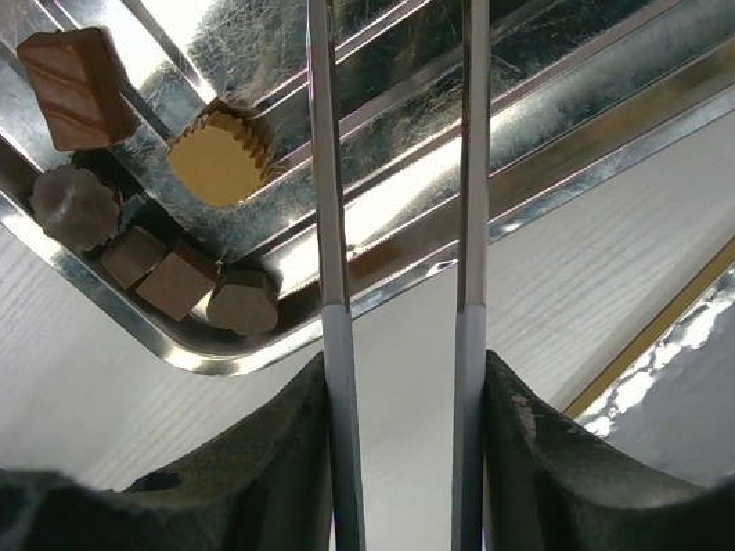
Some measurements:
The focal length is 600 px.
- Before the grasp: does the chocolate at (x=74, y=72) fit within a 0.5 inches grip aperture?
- No.
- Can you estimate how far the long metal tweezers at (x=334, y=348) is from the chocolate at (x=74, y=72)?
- 4.9 inches.
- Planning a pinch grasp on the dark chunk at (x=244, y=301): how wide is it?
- 1.0 inches.
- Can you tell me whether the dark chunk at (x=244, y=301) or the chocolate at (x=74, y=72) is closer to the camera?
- The chocolate.
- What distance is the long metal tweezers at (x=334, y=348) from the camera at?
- 5.0 inches.
